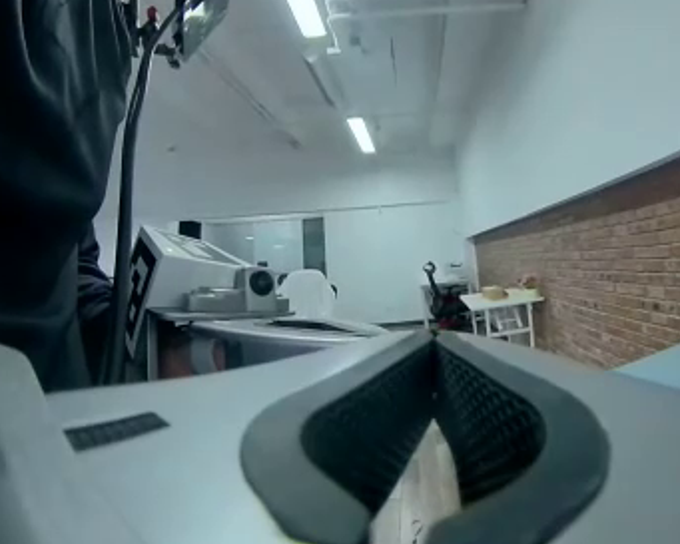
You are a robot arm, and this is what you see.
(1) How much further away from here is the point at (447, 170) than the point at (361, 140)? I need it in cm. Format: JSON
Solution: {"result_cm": 61}
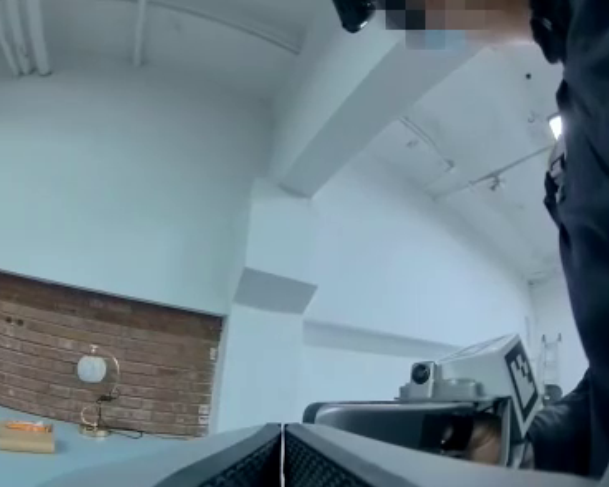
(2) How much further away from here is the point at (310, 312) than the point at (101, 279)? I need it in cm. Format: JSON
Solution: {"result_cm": 53}
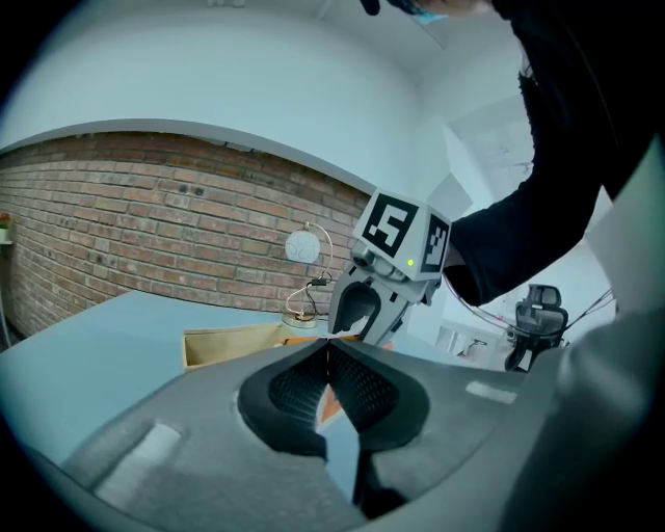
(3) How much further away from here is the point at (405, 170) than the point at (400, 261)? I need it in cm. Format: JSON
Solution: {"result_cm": 65}
